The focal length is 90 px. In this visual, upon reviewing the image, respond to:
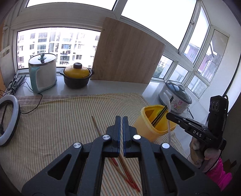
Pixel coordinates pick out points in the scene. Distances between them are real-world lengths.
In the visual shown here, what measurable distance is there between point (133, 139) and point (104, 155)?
0.03 meters

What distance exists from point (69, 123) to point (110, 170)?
0.22 meters

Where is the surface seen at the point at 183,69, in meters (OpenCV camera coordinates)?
(1.045, -0.425, 1.247)

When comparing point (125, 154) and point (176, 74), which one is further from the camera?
point (176, 74)

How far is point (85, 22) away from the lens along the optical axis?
363mm

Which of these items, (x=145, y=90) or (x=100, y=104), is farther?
(x=145, y=90)

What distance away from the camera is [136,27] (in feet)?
1.58

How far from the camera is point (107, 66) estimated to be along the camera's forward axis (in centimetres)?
57.5

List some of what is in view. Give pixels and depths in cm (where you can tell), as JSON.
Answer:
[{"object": "ring light", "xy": [9, 120]}, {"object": "pale electric cooker", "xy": [43, 72], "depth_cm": 29.8}, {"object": "yellow-lidded black pot", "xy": [76, 75], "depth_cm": 42.0}, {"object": "large wooden board", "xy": [128, 55], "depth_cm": 58.8}, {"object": "striped cloth", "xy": [60, 120], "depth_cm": 29.1}, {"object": "flowered white cooker", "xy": [177, 99], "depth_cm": 53.1}]

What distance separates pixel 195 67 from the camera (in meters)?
1.23

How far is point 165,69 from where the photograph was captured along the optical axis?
102.9 centimetres

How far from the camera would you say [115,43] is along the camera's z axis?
50.1 cm

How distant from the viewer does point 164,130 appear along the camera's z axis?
33.7cm

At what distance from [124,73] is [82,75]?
326 mm

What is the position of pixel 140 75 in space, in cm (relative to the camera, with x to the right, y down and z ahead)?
(16.5, -16.4, 75.2)

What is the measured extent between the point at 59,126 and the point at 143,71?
0.69m

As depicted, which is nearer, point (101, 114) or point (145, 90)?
point (101, 114)

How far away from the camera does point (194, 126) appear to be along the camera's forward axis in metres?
0.13
